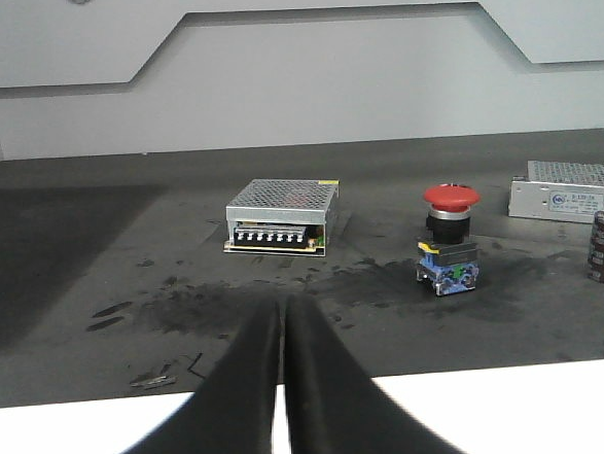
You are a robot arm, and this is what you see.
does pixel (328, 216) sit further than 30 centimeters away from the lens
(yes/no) Yes
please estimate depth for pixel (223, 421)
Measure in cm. About 7.0 centimeters
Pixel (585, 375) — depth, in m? About 0.252 meters
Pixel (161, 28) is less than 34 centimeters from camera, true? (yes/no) No
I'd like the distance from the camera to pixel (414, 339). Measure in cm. About 33.6 centimeters
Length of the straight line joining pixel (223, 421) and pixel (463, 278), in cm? About 34.9 centimeters
